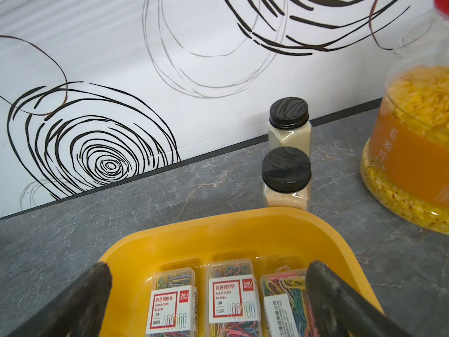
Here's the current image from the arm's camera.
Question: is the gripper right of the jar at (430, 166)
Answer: no

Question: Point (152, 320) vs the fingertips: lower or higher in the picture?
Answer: lower

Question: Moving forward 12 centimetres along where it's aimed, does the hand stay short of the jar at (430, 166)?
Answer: no

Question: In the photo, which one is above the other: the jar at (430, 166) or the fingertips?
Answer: the jar at (430, 166)

